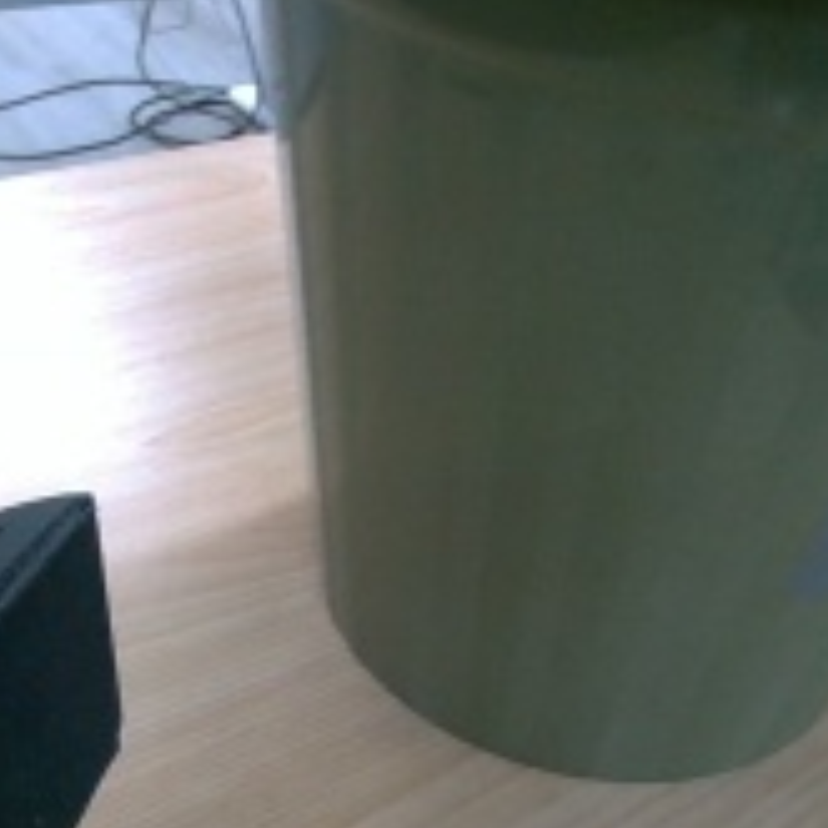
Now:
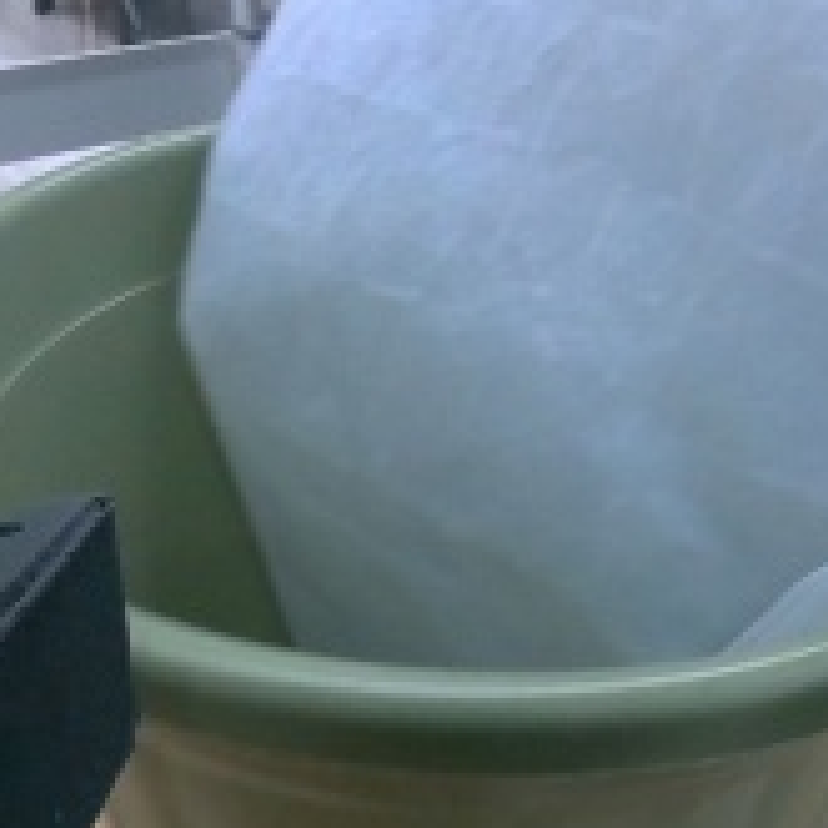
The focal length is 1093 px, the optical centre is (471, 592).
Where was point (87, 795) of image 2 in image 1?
on the gripper
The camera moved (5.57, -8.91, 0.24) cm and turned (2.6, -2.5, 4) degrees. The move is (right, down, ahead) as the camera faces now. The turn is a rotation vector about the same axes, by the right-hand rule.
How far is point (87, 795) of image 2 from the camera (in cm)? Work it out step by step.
Same point in image 1: it moves with the camera, so can't triangulate
Depth ≈ 9.6 cm
